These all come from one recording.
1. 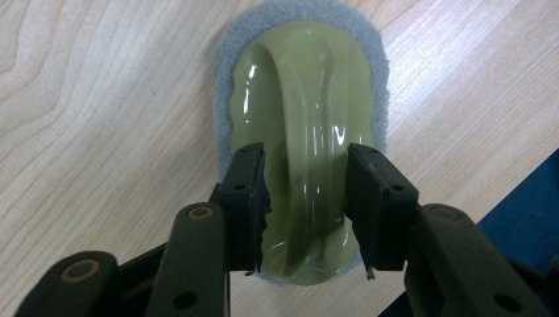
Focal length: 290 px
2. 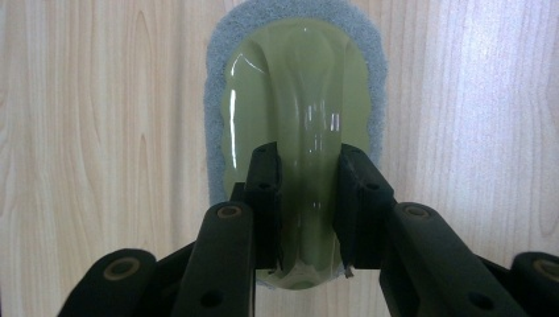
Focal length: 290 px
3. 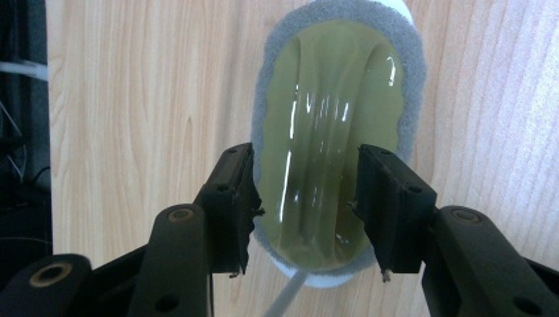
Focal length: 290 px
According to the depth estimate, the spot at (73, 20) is 262 millimetres from the camera.
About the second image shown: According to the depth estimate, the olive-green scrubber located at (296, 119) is 94 millimetres from the camera.
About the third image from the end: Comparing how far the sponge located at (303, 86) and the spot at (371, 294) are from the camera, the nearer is the sponge located at (303, 86).
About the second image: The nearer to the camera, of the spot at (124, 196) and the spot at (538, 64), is the spot at (538, 64).
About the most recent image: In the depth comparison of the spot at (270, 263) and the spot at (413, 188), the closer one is the spot at (413, 188).
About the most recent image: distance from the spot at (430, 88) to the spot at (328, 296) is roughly 149 millimetres
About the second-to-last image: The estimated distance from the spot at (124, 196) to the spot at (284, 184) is 205 millimetres.
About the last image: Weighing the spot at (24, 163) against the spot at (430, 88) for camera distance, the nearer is the spot at (430, 88).
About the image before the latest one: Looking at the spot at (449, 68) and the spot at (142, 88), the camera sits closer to the spot at (449, 68).
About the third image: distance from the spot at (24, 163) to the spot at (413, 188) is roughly 1805 millimetres
